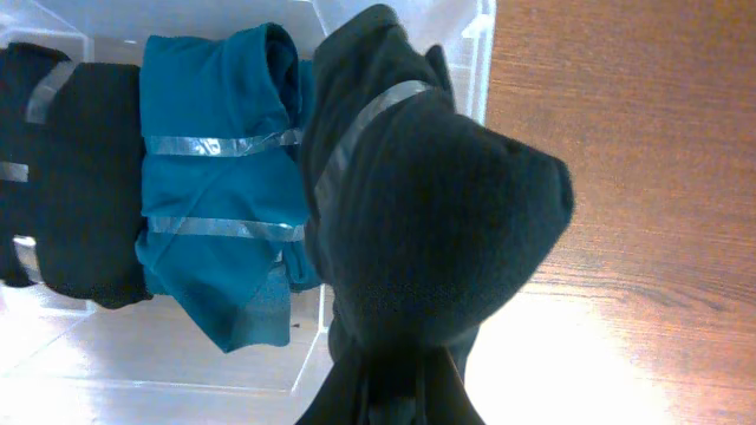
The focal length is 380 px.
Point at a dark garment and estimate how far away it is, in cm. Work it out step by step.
Location: (83, 154)
Opposite edges: (72, 75), (80, 298)
Size in pixels = sqrt((80 - 72)^2 + (298 - 75)^2) = 223 px
Actual size ≈ 16.5 cm
Depth = focal length * actual size / size in pixels = 380 * 16.5 / 223 = 28.1 cm
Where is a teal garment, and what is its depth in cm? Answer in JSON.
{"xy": [219, 86], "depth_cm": 25.1}
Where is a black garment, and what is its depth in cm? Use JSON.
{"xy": [27, 59], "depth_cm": 27.4}
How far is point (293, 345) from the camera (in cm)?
35.0
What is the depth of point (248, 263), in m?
0.279
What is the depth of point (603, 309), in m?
0.354
